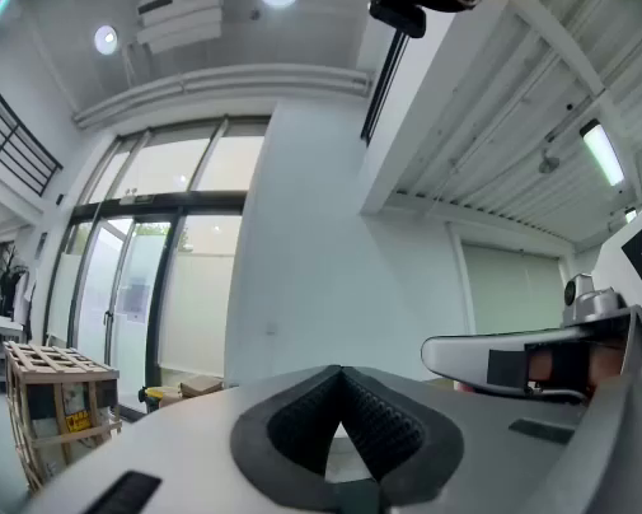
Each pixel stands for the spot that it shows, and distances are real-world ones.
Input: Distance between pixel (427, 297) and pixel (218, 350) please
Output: 2.12 m
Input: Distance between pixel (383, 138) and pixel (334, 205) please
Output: 0.80 m
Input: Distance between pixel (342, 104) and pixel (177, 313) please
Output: 3.75 m
